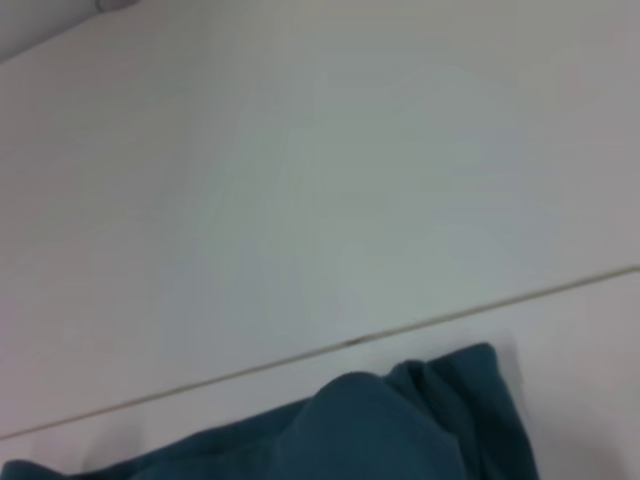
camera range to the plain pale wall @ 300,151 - 44.5 centimetres
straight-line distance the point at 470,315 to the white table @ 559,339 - 4.3 centimetres
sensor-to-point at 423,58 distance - 45.2 centimetres
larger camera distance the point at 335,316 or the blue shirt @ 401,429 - The point at 335,316
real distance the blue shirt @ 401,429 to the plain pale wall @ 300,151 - 25.1 centimetres
